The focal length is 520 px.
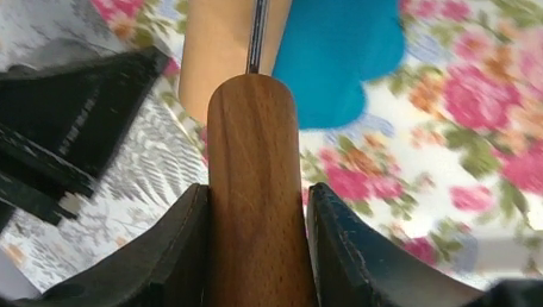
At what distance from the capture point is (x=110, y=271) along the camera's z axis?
84 mm

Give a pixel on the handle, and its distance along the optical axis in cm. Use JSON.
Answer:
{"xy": [257, 245], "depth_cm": 11.8}

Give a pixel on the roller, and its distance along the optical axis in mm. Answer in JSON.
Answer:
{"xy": [255, 126], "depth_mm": 141}

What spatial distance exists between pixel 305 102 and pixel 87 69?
0.108 m

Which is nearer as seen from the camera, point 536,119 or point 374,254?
point 374,254

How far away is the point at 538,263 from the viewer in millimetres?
248

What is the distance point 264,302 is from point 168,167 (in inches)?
10.02

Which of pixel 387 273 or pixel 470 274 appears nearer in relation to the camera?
pixel 387 273

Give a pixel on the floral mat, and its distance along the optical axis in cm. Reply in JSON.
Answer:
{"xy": [495, 79], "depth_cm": 20.0}

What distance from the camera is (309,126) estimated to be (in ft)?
0.856

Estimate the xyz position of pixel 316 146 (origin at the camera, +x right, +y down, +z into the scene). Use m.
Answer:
(0.023, -0.004, 0.271)

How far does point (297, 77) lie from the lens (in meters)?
0.244

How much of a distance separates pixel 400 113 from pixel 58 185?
0.518 ft

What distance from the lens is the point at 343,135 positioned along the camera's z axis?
25.6 centimetres

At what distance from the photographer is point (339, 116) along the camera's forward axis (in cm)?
24.8

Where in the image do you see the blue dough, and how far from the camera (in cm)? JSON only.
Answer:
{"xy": [341, 19], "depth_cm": 21.4}

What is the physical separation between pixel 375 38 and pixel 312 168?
3.63 inches

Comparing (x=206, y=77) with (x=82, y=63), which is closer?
(x=206, y=77)

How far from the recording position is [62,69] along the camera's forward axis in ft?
0.807

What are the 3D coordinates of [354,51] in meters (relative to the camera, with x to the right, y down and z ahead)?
(0.036, -0.044, 0.220)

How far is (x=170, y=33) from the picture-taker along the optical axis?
27.2 centimetres
